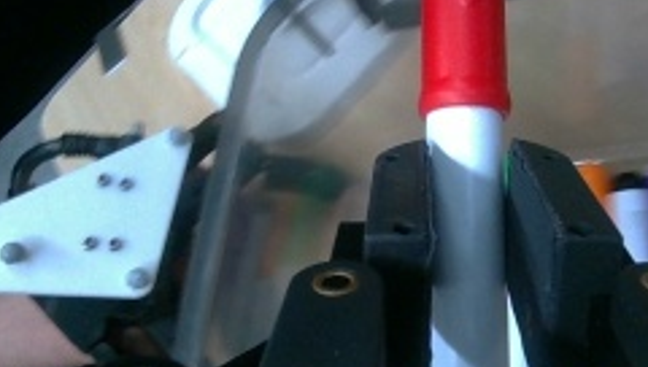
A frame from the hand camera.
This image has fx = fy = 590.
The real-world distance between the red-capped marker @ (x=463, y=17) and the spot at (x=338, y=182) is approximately 20.7 centimeters.
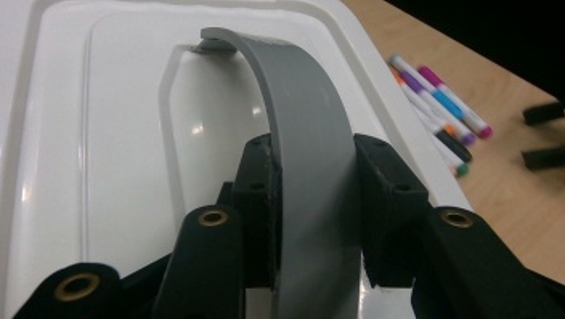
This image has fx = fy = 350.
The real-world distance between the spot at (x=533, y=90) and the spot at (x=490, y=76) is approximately 5.9 centimeters.
